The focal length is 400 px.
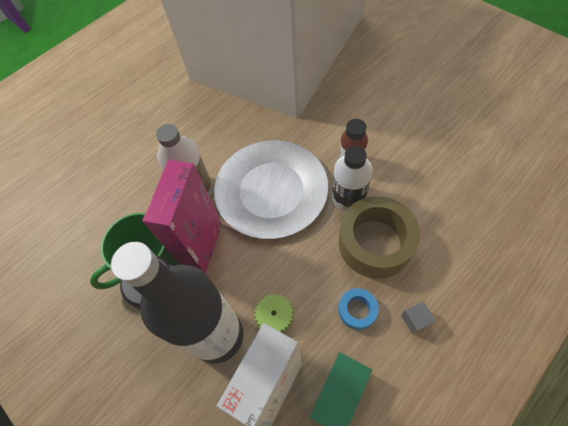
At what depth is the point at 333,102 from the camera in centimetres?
74.6

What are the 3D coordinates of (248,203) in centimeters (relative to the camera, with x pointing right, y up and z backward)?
(-5.9, 1.6, -65.4)

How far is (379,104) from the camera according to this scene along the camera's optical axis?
737mm

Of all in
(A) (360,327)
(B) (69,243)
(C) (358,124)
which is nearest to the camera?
(A) (360,327)

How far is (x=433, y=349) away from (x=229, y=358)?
276mm

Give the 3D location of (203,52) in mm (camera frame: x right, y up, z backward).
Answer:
(-142, 284, -704)

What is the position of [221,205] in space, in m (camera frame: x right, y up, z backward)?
(-0.101, 0.012, -0.644)

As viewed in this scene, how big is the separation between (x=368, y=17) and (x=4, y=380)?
912 mm

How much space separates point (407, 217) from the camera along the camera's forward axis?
576 mm

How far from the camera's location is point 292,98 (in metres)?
0.691

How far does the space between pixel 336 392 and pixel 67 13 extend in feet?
9.069

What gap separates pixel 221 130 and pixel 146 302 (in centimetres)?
44.5

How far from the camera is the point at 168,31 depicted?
34.16 inches

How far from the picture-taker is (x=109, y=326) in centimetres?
57.9

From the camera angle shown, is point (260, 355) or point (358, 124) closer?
point (260, 355)

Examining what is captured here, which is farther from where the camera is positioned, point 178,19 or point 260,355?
point 178,19

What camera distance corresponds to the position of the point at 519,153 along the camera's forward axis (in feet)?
2.198

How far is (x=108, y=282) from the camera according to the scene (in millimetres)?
581

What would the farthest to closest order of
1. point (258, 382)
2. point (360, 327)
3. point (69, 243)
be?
1. point (69, 243)
2. point (360, 327)
3. point (258, 382)

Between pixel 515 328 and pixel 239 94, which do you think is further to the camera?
pixel 239 94

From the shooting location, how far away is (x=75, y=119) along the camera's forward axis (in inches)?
30.21

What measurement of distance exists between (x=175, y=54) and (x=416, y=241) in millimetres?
620

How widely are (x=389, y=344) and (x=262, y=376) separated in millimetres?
240
